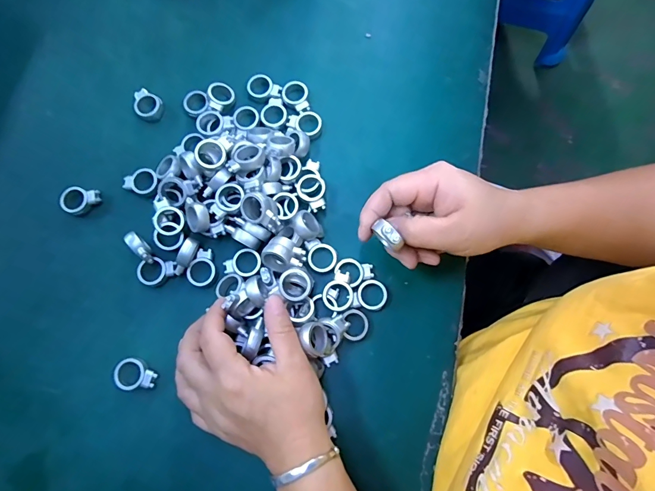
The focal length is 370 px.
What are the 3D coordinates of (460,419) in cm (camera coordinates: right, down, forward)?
(10.3, 13.5, 28.6)

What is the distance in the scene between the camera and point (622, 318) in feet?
0.673

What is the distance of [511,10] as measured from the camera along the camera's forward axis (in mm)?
1048

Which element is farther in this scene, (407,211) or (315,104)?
(315,104)

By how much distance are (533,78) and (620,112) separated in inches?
11.34

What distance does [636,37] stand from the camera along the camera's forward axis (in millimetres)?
1131

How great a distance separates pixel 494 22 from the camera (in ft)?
1.282

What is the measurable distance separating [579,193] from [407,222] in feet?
0.428

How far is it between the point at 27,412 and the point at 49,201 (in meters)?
0.189

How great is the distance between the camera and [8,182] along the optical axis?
1.175 ft

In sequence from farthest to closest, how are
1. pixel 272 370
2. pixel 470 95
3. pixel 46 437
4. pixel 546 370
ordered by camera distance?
pixel 470 95 → pixel 46 437 → pixel 272 370 → pixel 546 370

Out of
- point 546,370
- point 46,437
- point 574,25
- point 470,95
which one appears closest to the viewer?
point 546,370

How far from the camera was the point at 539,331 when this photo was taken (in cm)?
24.7

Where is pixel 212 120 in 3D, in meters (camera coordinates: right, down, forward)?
(-0.112, -0.121, 0.358)

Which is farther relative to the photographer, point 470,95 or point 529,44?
point 529,44

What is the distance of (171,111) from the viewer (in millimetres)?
374

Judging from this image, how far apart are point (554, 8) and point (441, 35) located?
915mm

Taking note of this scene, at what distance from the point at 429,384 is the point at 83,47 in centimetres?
49.5

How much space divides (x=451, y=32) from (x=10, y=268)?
0.493 metres

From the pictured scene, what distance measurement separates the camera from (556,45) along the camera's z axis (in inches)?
43.83

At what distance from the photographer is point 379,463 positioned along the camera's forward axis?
30.4 cm

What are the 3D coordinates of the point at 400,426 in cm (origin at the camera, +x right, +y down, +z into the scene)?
(6.1, 15.1, 30.9)

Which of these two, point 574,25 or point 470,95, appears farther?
point 574,25
